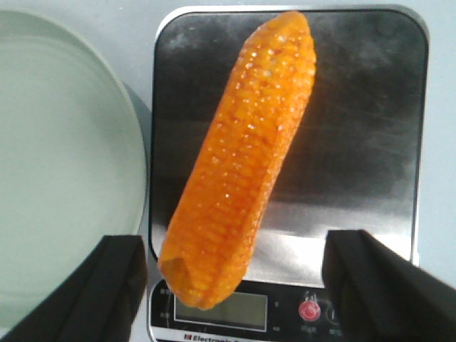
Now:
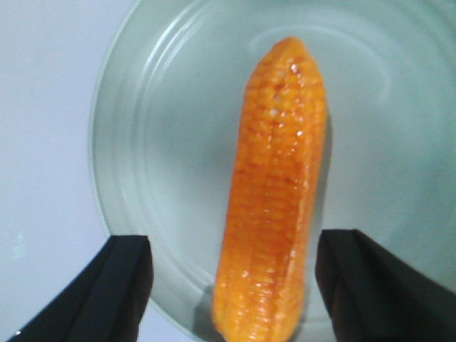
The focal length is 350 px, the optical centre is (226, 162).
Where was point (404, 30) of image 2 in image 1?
[73, 78]
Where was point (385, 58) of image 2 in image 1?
[68, 97]
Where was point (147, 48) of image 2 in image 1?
out of view
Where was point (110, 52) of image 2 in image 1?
out of view
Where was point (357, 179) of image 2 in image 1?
[71, 180]
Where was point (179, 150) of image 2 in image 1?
out of view
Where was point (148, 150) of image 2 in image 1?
out of view
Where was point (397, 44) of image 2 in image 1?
[72, 88]
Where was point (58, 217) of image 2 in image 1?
out of view
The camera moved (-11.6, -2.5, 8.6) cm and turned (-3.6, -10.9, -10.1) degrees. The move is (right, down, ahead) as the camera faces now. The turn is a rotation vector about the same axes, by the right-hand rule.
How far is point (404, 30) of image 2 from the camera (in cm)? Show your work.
In image 1: (73, 78)
Lens distortion: small
Corrected for the turn = (73, 78) rotated by (3.6, 10.9, 10.1) degrees = (163, 41)
Shift in x = 163 - 404 = -241 px
Pixels from centre = 163 - 226 = -63 px
Depth = (focal length * move right - pixels from centre * move ahead) / shift = (350 * (-11.6) - (-63) * 8.6) / (-241) = (-4060 - (-541.8)) / (-241) = -3518.2 / (-241) = 14.6 cm
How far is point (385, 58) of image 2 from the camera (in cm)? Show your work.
In image 1: (68, 97)
Lens distortion: small
Corrected for the turn = (68, 97) rotated by (3.6, 10.9, 10.1) degrees = (155, 59)
Shift in x = 155 - 385 = -230 px
Pixels from centre = 155 - 226 = -71 px
Depth = (focal length * move right - pixels from centre * move ahead) / shift = (350 * (-11.6) - (-71) * 8.6) / (-230) = (-4060 - (-610.6)) / (-230) = -3449.4 / (-230) = 15.0 cm
